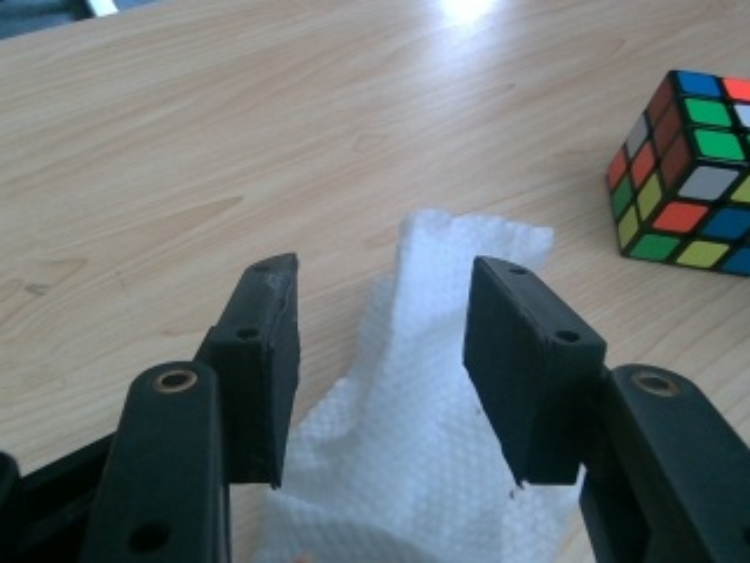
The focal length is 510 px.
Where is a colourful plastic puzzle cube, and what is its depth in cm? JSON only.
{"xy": [723, 167], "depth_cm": 17.9}
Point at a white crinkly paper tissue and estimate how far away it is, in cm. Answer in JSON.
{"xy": [397, 493], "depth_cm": 15.5}
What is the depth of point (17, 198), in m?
0.234
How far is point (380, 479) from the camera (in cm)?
15.7
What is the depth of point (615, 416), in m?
0.065
